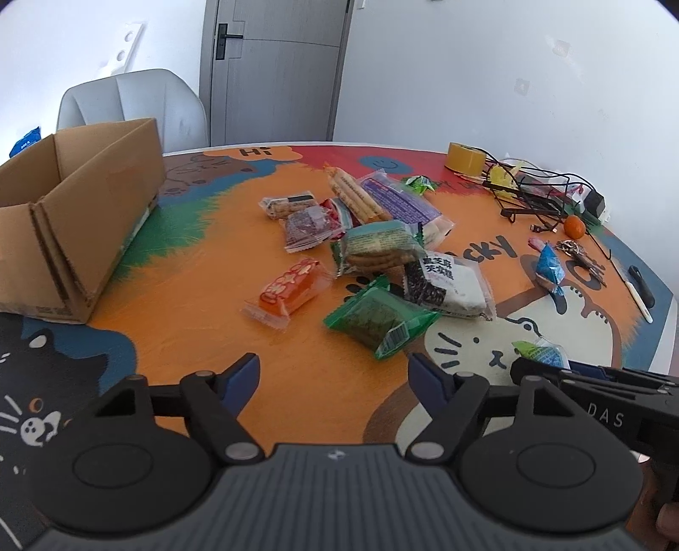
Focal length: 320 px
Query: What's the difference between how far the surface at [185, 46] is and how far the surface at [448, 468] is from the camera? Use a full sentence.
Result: The extra depth of the surface at [185, 46] over the surface at [448, 468] is 3.8 feet.
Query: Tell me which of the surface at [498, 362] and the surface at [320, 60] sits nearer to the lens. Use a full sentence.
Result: Checking the surface at [498, 362] against the surface at [320, 60], the one with less depth is the surface at [498, 362].
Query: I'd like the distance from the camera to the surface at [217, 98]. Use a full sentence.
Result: Looking through the camera, the surface at [217, 98] is about 4.9 feet away.
